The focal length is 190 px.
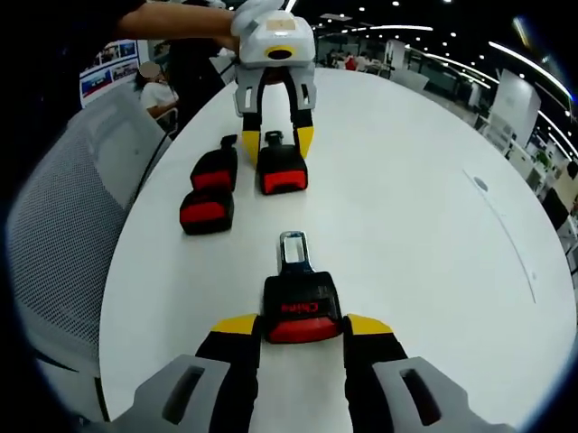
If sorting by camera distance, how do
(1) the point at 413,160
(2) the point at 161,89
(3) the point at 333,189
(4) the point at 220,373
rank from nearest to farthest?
(4) the point at 220,373
(3) the point at 333,189
(1) the point at 413,160
(2) the point at 161,89

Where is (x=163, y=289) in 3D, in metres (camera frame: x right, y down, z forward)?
(-0.122, 0.061, 0.138)

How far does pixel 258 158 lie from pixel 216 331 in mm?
196

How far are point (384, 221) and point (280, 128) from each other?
0.249 m

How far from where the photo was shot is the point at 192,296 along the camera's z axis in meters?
0.137

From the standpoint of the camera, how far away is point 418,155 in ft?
0.916

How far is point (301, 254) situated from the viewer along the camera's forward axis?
5.96 inches

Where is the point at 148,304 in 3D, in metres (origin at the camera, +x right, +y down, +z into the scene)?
(-0.137, 0.075, 0.127)

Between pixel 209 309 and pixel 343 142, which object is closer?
pixel 209 309

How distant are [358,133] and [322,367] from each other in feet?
1.150

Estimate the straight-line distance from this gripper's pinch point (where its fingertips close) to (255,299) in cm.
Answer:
3.8

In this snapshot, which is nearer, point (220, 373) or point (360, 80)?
point (220, 373)

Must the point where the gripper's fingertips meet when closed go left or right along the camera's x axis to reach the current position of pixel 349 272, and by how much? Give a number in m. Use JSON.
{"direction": "right", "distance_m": 0.041}

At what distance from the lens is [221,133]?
319 mm

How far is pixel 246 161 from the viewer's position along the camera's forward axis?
252 mm

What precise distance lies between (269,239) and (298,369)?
0.114 m

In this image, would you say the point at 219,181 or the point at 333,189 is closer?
the point at 219,181

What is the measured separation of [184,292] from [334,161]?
0.780 feet

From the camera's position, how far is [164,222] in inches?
7.34

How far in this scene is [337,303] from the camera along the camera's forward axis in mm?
107

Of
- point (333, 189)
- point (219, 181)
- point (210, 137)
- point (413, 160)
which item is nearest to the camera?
point (219, 181)

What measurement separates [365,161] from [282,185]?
0.445 ft

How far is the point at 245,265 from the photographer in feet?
0.515

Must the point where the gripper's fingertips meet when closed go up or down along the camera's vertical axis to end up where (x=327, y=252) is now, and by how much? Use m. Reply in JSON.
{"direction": "up", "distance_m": 0.037}

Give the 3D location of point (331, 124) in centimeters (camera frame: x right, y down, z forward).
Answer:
(7.0, -19.2, 33.4)

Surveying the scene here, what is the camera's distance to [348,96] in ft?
1.624

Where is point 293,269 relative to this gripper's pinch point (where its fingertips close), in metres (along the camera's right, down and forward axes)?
(-0.006, -0.028, 0.012)
